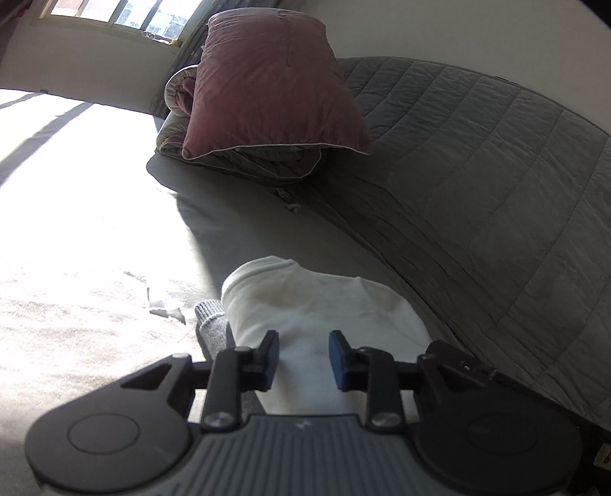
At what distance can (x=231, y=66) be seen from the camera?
0.495 metres

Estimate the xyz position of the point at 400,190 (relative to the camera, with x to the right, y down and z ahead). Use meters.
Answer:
(0.235, -0.192, 0.652)

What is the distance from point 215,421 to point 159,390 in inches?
0.81

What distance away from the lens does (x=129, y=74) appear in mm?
1455

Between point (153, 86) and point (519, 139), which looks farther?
point (153, 86)

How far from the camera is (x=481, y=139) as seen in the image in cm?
54.3

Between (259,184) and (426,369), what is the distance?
0.732 meters

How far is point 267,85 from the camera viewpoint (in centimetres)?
50.1

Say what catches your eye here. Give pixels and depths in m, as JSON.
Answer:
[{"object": "grey knit", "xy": [212, 324], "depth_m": 0.222}]

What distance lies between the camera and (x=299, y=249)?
0.481m

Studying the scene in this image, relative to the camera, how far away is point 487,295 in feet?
1.509

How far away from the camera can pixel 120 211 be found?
1.033ft

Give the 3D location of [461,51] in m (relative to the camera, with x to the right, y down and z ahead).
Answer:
(0.523, -0.722, 0.627)

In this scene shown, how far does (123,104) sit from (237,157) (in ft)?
5.780

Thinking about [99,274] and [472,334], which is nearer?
[99,274]

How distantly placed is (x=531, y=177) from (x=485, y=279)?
25.6cm

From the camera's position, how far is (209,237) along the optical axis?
0.374 meters

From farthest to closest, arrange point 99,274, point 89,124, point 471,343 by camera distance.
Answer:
point 89,124 > point 471,343 > point 99,274
